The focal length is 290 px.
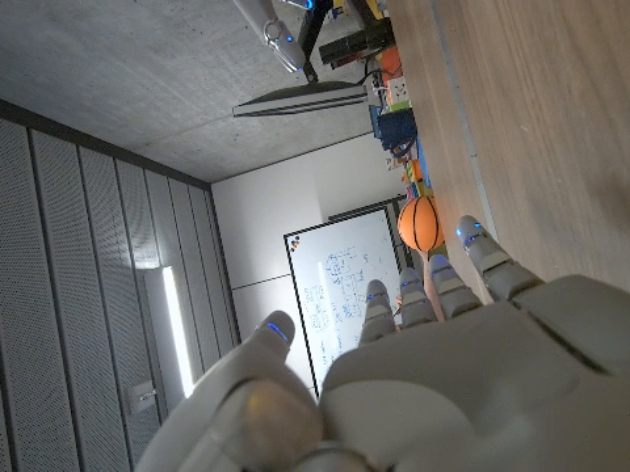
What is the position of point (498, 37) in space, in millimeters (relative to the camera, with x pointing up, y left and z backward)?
(119, -120, -180)

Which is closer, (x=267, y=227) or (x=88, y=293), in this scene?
(x=88, y=293)

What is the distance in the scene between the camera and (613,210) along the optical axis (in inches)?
4.30

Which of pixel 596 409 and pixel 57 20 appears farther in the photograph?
pixel 57 20

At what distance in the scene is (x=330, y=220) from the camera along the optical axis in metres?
2.202

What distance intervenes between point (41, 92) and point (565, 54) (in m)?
1.889

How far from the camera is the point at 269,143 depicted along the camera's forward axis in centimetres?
225.4

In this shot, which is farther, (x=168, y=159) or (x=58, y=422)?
(x=168, y=159)

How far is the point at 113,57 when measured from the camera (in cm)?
132.6

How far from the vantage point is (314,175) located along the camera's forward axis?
2481mm

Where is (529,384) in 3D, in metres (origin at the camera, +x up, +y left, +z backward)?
(-0.027, -0.042, -0.050)

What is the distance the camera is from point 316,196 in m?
2.461

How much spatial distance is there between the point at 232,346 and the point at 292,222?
3.393 feet

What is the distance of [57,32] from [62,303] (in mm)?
980

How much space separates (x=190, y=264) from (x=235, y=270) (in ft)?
1.381

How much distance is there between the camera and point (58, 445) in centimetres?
127.2

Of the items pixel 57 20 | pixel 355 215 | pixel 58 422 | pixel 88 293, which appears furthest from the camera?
pixel 355 215

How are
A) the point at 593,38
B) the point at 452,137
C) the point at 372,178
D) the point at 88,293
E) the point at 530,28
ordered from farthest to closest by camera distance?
the point at 372,178
the point at 88,293
the point at 452,137
the point at 530,28
the point at 593,38

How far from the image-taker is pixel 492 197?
0.795 ft

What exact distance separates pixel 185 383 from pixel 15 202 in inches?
42.81

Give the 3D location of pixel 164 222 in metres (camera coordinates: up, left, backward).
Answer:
(0.078, 0.981, -2.120)

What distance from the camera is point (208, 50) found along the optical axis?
4.458 ft

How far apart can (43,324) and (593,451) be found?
5.803ft
